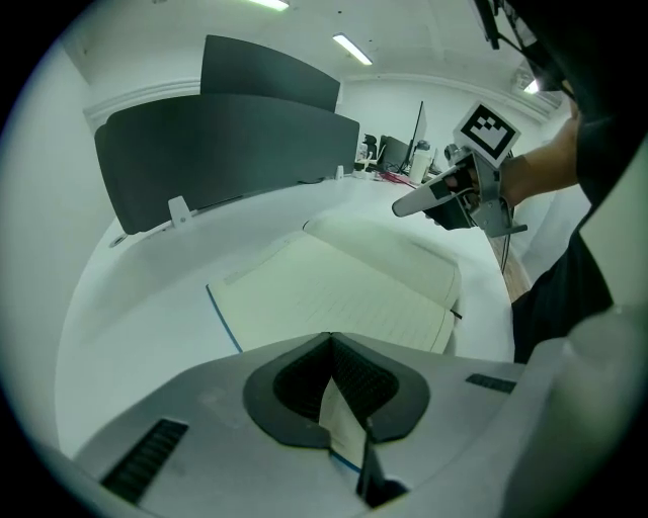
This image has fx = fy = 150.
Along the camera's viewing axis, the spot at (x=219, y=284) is 15 cm out.
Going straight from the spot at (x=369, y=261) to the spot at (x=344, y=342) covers 14 cm.
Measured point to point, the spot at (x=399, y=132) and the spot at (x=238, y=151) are 424 cm apart.
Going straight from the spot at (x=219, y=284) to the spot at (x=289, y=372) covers 14 cm.
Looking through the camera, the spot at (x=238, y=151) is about 28 cm away.
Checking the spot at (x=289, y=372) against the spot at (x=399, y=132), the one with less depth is the spot at (x=289, y=372).
